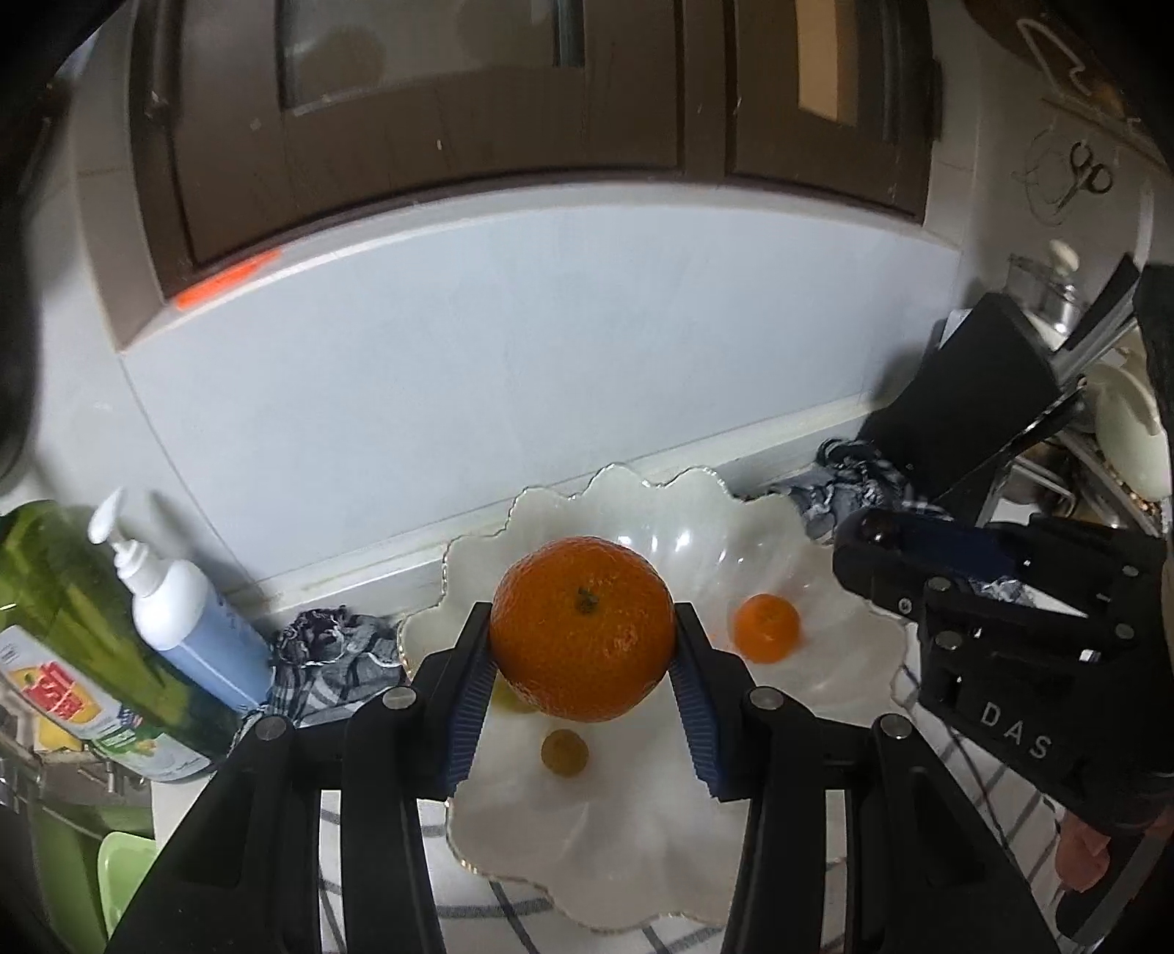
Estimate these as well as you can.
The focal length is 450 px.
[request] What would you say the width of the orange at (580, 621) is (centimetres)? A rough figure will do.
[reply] about 4 cm
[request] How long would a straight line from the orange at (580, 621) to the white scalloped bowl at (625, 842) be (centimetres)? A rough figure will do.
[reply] about 19 cm
